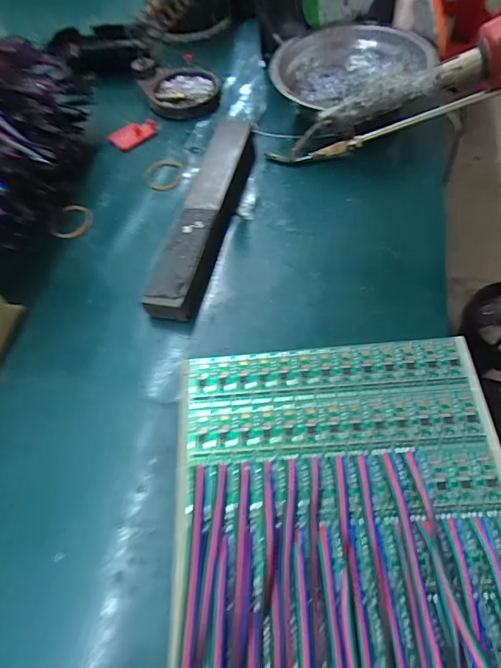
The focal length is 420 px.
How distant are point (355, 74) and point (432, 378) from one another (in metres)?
0.293

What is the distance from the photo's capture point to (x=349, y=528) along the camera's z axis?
20.3 cm

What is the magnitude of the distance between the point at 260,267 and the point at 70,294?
0.141 metres

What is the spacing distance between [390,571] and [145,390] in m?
0.160

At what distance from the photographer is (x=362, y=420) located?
0.229 metres

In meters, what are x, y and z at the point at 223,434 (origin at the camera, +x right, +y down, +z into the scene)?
(-0.015, 0.056, 0.233)

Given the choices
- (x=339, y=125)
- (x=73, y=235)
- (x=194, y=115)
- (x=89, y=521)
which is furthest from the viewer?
(x=194, y=115)

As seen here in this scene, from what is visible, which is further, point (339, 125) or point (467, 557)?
point (339, 125)

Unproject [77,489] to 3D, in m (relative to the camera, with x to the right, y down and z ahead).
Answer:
(-0.094, 0.084, 0.227)

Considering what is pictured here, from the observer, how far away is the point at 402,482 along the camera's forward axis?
21.1 cm

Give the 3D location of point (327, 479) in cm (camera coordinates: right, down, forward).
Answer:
(3.9, 7.5, 21.6)

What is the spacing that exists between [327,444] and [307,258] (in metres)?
0.132

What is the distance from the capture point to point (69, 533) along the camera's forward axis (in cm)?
21.7

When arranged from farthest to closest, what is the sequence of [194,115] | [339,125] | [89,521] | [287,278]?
[194,115], [287,278], [339,125], [89,521]

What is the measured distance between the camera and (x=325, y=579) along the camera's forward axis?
0.194m

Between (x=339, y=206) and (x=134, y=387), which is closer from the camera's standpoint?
(x=134, y=387)

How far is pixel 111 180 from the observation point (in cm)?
36.4

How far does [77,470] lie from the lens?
0.232m

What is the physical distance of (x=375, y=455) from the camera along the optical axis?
0.219 metres

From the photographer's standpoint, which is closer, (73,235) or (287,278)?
(287,278)

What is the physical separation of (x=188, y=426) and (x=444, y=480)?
136 mm

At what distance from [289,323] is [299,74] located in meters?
0.245

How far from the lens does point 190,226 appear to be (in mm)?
294
